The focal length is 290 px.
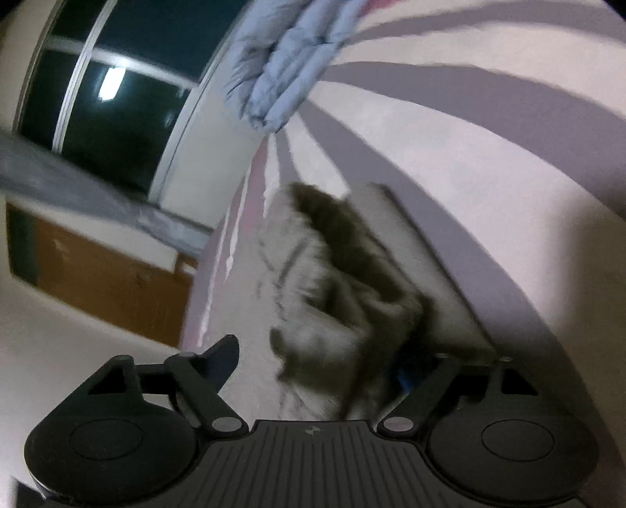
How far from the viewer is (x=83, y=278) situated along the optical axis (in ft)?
5.88

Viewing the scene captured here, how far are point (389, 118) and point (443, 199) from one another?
0.475 ft

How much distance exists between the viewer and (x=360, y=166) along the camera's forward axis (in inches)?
11.45

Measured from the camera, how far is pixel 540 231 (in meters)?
0.11

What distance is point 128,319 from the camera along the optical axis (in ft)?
6.91

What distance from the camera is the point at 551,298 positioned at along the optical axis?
0.321 ft

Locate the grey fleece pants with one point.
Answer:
(344,305)

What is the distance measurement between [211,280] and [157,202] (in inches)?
44.43

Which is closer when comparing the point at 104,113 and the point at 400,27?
the point at 400,27

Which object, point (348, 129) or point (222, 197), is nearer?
point (348, 129)

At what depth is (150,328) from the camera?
220.0 centimetres

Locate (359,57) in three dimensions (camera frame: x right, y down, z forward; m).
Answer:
(0.078, -0.388, 0.420)

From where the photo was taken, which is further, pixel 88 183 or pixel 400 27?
pixel 88 183

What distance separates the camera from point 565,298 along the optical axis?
9.1 cm

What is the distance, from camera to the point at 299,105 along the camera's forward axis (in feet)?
2.25

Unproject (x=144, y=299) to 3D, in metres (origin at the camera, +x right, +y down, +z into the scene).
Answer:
(-1.376, 0.233, 2.023)

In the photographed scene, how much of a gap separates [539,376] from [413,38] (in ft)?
1.30

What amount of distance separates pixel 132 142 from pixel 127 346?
1.73 m
